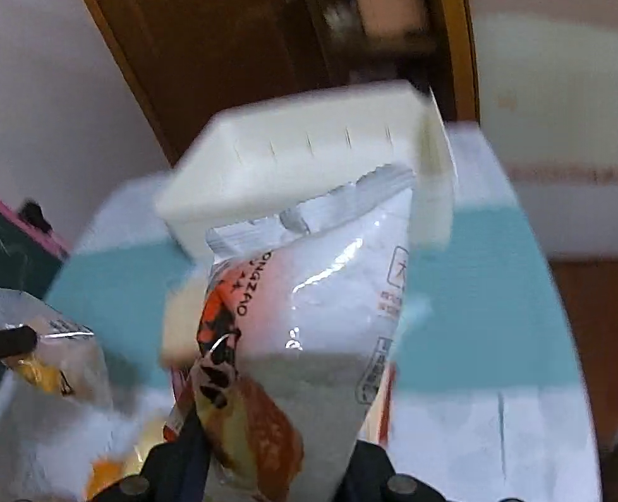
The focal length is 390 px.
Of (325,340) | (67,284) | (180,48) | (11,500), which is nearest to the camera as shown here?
(325,340)

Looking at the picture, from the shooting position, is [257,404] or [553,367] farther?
[553,367]

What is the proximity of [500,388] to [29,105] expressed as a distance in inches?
56.37

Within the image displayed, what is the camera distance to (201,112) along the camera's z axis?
5.328ft

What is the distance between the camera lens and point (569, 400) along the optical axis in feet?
0.749

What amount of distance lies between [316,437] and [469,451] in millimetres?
206

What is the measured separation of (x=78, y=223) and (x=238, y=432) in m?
1.393

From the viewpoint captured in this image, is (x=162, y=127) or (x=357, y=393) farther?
(x=162, y=127)

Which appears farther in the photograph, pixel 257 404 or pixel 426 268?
pixel 426 268

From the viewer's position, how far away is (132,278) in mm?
462

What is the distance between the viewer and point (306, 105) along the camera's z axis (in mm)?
527

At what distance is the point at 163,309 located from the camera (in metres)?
0.402

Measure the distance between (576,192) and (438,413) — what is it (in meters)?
1.035

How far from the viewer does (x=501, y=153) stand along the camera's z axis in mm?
923

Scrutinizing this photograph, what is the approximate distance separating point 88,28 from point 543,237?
1.882m

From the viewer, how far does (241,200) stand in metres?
0.362

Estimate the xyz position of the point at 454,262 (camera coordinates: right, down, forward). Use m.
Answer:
(0.141, 0.008, 0.356)

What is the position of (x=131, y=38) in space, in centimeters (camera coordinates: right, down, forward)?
(-72.5, -96.3, 137.0)

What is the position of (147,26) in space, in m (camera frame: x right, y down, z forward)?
(-0.636, -0.986, 1.336)

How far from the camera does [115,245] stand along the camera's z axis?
53.3 centimetres

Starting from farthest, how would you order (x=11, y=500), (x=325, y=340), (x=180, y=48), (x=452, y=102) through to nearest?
(x=180, y=48) > (x=452, y=102) > (x=11, y=500) > (x=325, y=340)

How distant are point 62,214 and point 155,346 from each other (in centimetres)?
105.7

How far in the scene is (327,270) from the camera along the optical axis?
0.085 m
